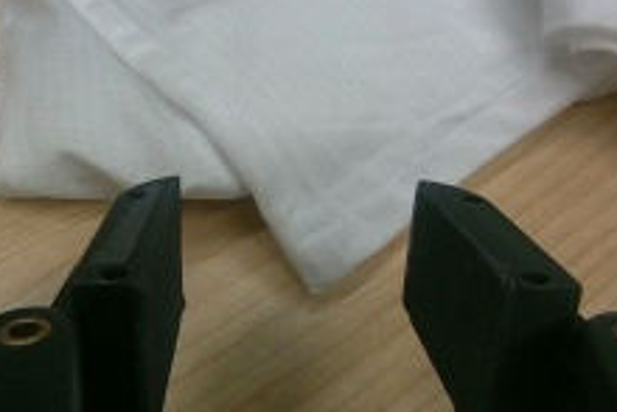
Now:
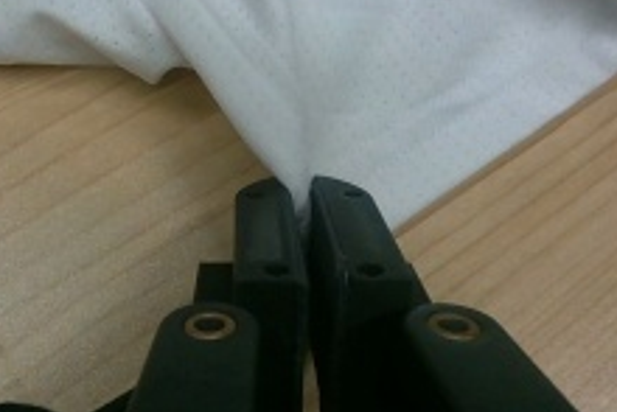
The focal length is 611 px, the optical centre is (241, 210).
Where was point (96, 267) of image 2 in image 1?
hidden
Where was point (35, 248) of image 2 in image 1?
hidden
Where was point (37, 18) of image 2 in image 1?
[61, 155]
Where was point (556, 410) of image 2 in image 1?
on the gripper
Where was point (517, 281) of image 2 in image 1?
hidden
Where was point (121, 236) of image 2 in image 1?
hidden
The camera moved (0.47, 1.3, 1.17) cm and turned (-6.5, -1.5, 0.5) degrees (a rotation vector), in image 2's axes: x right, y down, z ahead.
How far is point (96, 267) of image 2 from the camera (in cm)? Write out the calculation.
Same point in image 1: hidden, so can't triangulate
Estimated depth ≈ 11.2 cm
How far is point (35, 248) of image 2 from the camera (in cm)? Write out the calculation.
Same point in image 1: hidden, so can't triangulate
Estimated depth ≈ 11.3 cm
